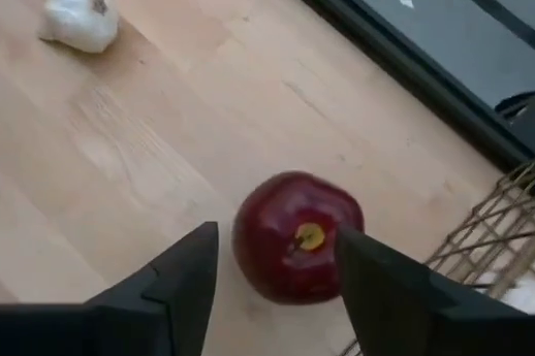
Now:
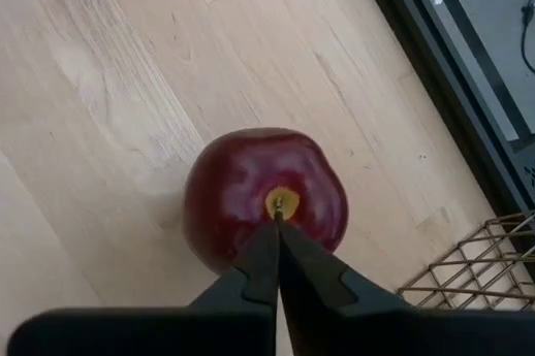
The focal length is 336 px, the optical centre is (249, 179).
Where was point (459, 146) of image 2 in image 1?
[444, 121]
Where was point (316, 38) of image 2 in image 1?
[283, 71]
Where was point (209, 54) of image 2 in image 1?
[197, 113]
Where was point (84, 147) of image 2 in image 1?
[119, 215]
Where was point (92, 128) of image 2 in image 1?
[122, 198]
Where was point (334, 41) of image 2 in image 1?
[299, 68]
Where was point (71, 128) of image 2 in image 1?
[106, 203]
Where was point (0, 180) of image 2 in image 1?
[64, 257]
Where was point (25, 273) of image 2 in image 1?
hidden
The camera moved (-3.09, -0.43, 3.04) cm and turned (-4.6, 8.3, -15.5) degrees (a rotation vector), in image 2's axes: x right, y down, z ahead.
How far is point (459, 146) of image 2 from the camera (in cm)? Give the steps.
In image 1: (444, 121)
Lens distortion: small
Corrected for the turn = (444, 121) rotated by (4.6, -8.3, 15.5) degrees = (397, 143)
Parallax in x = 397 - 459 = -62 px
Pixels from centre = 397 - 249 = 148 px
Depth = (focal length × move right - pixels from centre × move ahead) / parallax = (336 × (-3.09) - 148 × 3.04) / (-62) = (-1038.24 - 449.92) / (-62) = -1488.16 / (-62) = 24.0 cm
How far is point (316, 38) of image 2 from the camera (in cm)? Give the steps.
In image 1: (283, 71)
Lens distortion: small
Corrected for the turn = (283, 71) rotated by (4.6, -8.3, 15.5) degrees = (267, 49)
Parallax in x = 267 - 316 = -49 px
Pixels from centre = 267 - 249 = 18 px
Depth = (focal length × move right - pixels from centre × move ahead) / parallax = (336 × (-3.09) - 18 × 3.04) / (-49) = (-1038.24 - 54.72) / (-49) = -1092.96 / (-49) = 22.3 cm
